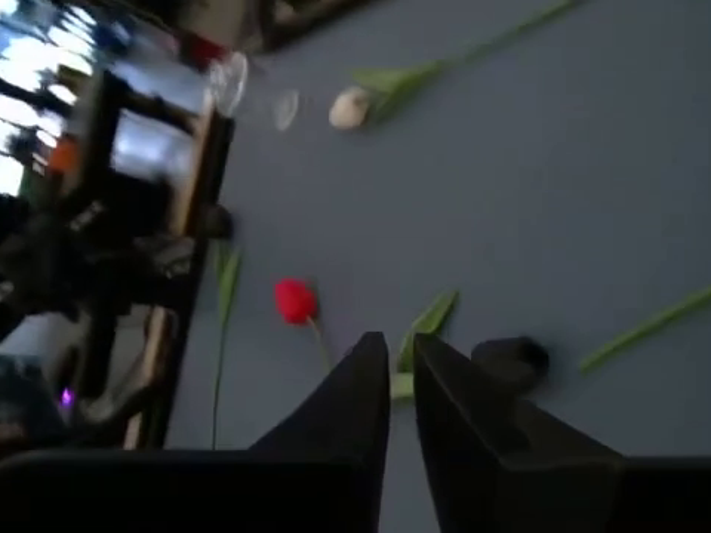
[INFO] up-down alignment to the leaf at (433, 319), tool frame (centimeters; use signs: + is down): +10
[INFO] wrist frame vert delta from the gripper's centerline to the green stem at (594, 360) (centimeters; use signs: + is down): +8
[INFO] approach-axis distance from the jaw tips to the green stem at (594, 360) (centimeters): 12
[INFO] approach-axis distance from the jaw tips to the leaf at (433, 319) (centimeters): 21
